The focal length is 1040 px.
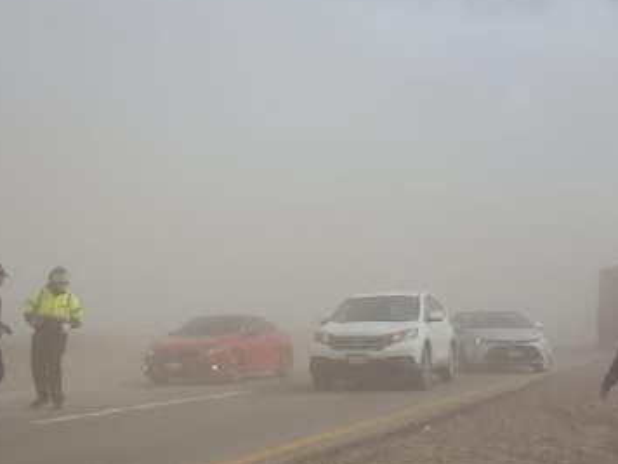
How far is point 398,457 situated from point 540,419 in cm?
448

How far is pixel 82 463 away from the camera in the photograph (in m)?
9.15

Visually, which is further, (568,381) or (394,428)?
(568,381)

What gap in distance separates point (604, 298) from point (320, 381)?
24.8 meters

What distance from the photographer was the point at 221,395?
663 inches

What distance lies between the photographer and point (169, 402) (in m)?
15.4

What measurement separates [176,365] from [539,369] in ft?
30.8

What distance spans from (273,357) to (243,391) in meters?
5.97

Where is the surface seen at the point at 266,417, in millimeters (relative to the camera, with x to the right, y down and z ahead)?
(-549, 2392, 13296)

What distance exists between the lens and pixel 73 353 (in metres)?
37.3

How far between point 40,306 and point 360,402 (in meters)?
5.17

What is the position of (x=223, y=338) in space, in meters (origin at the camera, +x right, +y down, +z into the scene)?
(-1.82, 2.25, 21.90)

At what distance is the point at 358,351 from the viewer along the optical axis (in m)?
17.8

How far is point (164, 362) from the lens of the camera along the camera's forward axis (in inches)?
838

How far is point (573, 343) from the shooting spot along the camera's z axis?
69.7 meters

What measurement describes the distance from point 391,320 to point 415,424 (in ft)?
22.0

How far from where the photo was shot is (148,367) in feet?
70.5

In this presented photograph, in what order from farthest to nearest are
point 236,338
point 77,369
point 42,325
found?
point 77,369
point 236,338
point 42,325

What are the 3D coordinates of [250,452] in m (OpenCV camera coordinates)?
(-0.56, 2.12, 9.89)

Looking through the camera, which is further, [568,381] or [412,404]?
[568,381]

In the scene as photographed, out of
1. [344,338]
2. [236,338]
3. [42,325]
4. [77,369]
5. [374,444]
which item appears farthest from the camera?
[77,369]

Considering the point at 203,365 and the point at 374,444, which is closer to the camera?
the point at 374,444

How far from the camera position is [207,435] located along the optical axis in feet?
37.2
